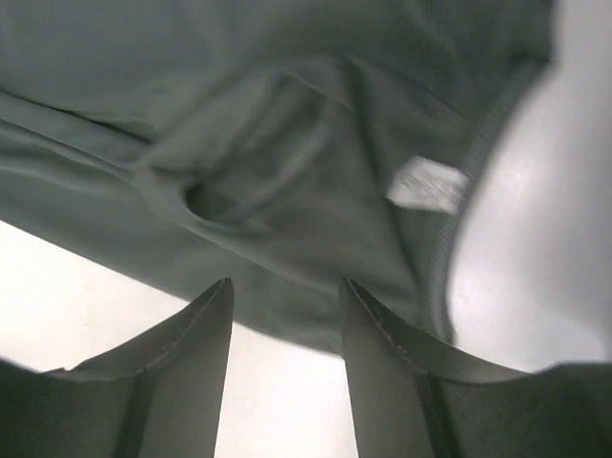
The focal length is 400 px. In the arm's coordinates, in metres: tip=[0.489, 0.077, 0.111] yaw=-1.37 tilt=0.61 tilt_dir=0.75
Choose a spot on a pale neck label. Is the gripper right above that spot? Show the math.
Pale neck label: at (426, 184)
Spot straight below the gripper: (339, 221)
Error right in the picture ≈ 0.044 m
Error up in the picture ≈ 0.024 m
Picture right, in the arm's axes = (cos(yaw), sin(yaw)) = (cos(-1.37), sin(-1.37)) = (0.199, -0.980)
Picture up, in the arm's axes = (-sin(yaw), cos(yaw)) = (0.980, 0.199)
Move = error right × picture right + error up × picture up = 0.044 × (0.199, -0.980) + 0.024 × (0.980, 0.199) = (0.032, -0.038) m
New position = tip + move = (0.489, 0.077) + (0.032, -0.038) = (0.521, 0.039) m
Length of the move = √(0.032² + (-0.038)²) = 0.050 m
Lined up (within 0.02 m)? 0.050 ≥ 0.02, so no
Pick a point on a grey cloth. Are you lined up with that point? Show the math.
Grey cloth: at (190, 143)
Spot straight below the gripper: (339, 221)
Error right in the picture ≈ -0.091 m
Error up in the picture ≈ 0.041 m
Picture right, in the arm's axes = (cos(yaw), sin(yaw)) = (cos(-1.37), sin(-1.37)) = (0.199, -0.980)
Picture up, in the arm's axes = (-sin(yaw), cos(yaw)) = (0.980, 0.199)
Move = error right × picture right + error up × picture up = -0.091 × (0.199, -0.980) + 0.041 × (0.980, 0.199) = (0.022, 0.097) m
New position = tip + move = (0.489, 0.077) + (0.022, 0.097) = (0.511, 0.174) m
Length of the move = √(0.022² + 0.097²) = 0.099 m
Lined up (within 0.02 m)? 0.099 ≥ 0.02, so no
